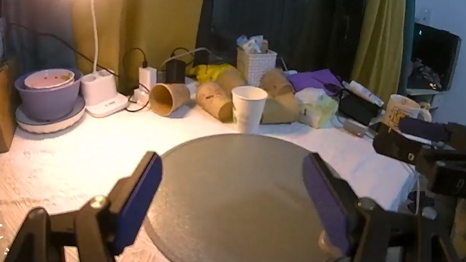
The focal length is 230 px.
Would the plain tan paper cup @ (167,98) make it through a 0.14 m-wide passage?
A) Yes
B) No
A
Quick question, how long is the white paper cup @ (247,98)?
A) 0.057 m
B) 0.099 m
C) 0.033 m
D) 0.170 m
B
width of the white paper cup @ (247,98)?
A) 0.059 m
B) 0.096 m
A
